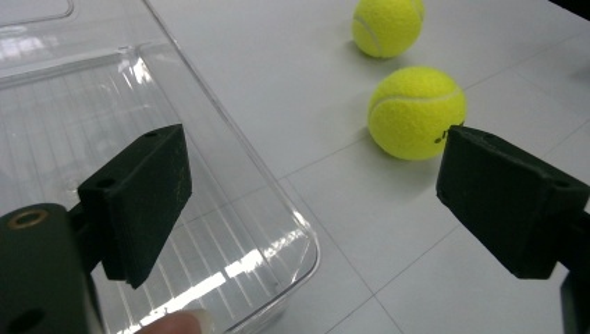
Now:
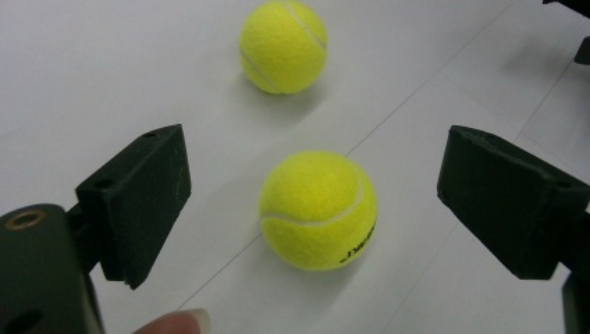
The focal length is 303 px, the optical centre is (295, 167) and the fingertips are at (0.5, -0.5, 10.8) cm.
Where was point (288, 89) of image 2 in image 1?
[388, 51]
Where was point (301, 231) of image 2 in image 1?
[411, 106]
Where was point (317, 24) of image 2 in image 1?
[419, 1]
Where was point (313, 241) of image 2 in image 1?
[420, 113]
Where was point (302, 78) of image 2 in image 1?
[402, 39]
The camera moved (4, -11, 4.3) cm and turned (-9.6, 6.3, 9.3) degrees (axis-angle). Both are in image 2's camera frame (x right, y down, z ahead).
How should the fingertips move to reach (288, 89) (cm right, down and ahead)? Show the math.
Same point in image 1: (388, 51)
Lens distortion: small
With the camera's turn undone = (388, 51) rotated by (9.6, -6.3, -9.3) degrees = (334, -20)
Disparity in y = -20 - 89 = -109 px
Pixels from centre = -20 - 167 = -187 px
Depth = (focal length × move down - pixels from centre × move ahead) / disparity = (303 × (-11) - (-187) × 4.3) / (-109) = (-3333 - (-804.1)) / (-109) = -2528.9 / (-109) = 23.2 cm
Right of the camera = (x - centre x) × depth / focal length = (288 - 295) × 23.2 / 303 = -0.5 cm
Down from the camera = (y - centre y) × depth / focal length = (89 - 167) × 23.2 / 303 = -6.0 cm
From the fingertips = (right, down, depth) - fingertips = (-0.5, -6.0, 23.2) - (0.5, -0.5, 10.8) = (-1.0, -5.5, 12.4) cm
Between the fingers? no
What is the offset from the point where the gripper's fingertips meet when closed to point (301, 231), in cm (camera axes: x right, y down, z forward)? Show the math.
Same point in image 1: (411, 106)
Lens distortion: small
With the camera's turn undone = (411, 106) rotated by (9.6, -6.3, -9.3) degrees = (364, 38)
Disparity in y = 38 - 231 = -193 px
Pixels from centre = 38 - 167 = -129 px
Depth = (focal length × move down - pixels from centre × move ahead) / disparity = (303 × (-11) - (-129) × 4.3) / (-193) = (-3333 - (-554.7)) / (-193) = -2778.3 / (-193) = 14.4 cm
Right of the camera = (x - centre x) × depth / focal length = (301 - 295) × 14.4 / 303 = 0.3 cm
Down from the camera = (y - centre y) × depth / focal length = (231 - 167) × 14.4 / 303 = 3.0 cm
From the fingertips = (right, down, depth) - fingertips = (0.3, 3.0, 14.4) - (0.5, -0.5, 10.8) = (-0.2, 3.5, 3.6) cm
Between the fingers? no
